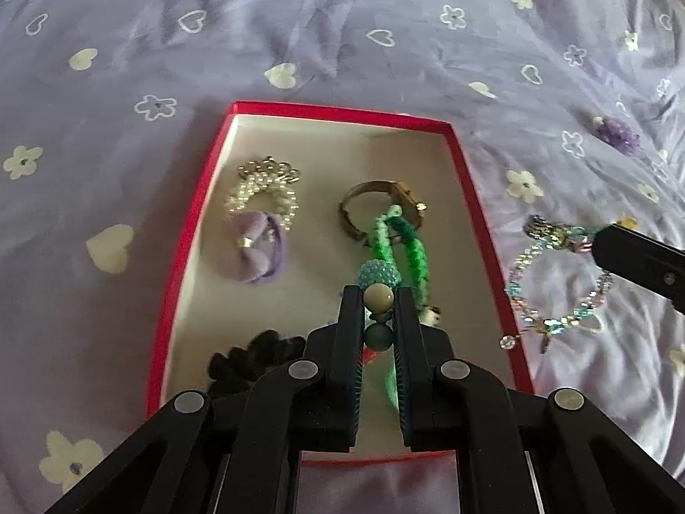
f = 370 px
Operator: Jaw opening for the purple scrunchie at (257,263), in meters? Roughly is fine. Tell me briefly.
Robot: Edge to edge, the purple scrunchie at (257,263) spans 0.04 m.
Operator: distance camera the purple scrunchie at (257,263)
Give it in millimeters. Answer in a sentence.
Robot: The purple scrunchie at (257,263) has a depth from the camera of 225 mm.
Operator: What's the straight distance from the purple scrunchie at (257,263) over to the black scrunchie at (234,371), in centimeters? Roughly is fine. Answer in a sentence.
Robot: The straight-line distance between the purple scrunchie at (257,263) and the black scrunchie at (234,371) is 7 cm.
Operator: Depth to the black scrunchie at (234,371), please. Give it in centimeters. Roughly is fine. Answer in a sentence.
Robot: In camera coordinates, the black scrunchie at (234,371) has a depth of 18 cm.
